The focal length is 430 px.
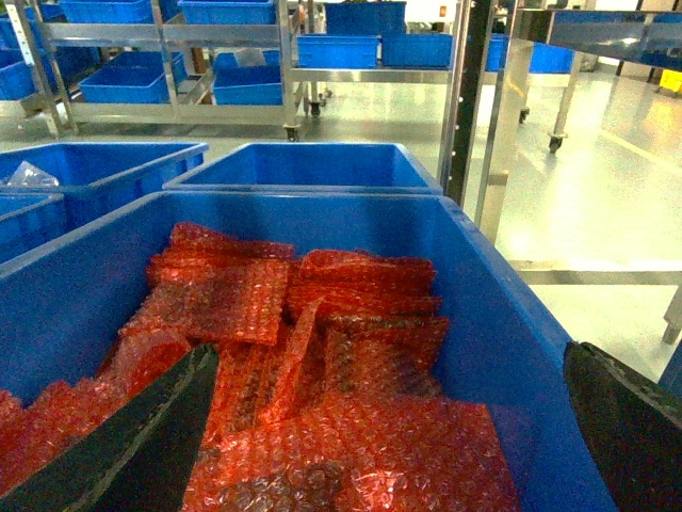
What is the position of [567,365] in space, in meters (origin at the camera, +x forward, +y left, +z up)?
(0.099, -0.051, -0.023)

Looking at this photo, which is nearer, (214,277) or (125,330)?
(125,330)

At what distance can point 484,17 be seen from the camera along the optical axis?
0.656 m

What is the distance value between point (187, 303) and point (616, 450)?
1.203 feet

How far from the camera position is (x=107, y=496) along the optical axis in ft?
0.199

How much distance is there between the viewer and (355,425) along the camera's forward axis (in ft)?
0.809

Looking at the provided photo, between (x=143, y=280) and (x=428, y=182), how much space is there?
0.366 m

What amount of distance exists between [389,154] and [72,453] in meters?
0.912

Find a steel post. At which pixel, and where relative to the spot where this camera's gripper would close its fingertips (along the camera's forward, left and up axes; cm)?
[469, 108], offset (62.1, -19.4, 28.8)

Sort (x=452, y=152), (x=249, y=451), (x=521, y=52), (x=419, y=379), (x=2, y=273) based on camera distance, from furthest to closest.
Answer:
(x=452, y=152)
(x=521, y=52)
(x=419, y=379)
(x=2, y=273)
(x=249, y=451)

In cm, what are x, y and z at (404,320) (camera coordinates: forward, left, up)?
(40.5, -5.2, -5.3)

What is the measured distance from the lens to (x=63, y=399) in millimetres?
282

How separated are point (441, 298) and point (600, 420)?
340 millimetres

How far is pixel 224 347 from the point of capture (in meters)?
0.346

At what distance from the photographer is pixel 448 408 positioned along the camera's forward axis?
26.7 cm

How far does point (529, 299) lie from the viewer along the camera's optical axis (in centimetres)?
25.2

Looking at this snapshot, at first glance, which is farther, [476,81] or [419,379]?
[476,81]

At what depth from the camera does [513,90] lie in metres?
0.692
